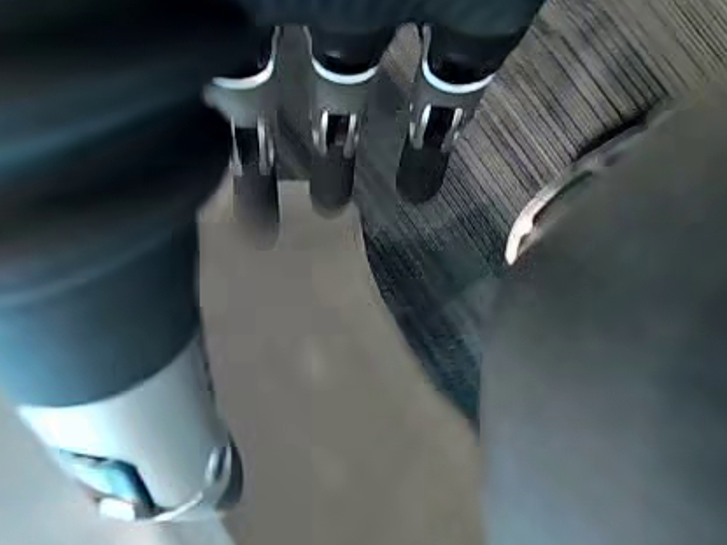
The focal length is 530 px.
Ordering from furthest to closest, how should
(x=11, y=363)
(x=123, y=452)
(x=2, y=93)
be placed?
(x=123, y=452) → (x=11, y=363) → (x=2, y=93)

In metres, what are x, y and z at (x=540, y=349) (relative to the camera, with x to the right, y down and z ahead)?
(0.035, 0.016, 0.111)

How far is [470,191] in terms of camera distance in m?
0.662

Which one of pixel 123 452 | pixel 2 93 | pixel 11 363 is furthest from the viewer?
pixel 123 452

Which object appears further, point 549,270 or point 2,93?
point 549,270

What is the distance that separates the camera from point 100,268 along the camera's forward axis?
0.070 m

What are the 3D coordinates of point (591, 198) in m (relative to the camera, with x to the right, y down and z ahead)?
(0.047, -0.015, 0.120)

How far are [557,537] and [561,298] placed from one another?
0.147ft

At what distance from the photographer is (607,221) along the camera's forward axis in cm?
11.4

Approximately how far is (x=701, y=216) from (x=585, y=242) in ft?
0.062

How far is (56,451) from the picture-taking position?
0.327 feet

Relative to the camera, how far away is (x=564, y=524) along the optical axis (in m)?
0.093

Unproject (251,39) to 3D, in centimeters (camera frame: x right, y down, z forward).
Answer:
(-1.3, -2.7, 6.5)

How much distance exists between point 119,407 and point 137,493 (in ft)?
0.100

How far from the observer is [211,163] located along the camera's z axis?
0.236 feet

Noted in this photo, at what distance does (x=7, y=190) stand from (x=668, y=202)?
0.370 ft

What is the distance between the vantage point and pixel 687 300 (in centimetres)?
9.8

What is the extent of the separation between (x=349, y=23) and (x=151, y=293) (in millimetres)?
48

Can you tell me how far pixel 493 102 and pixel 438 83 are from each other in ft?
1.819

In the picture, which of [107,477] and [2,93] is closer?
[2,93]

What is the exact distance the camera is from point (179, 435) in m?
0.107

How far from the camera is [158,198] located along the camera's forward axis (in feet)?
0.226

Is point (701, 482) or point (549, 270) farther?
point (549, 270)
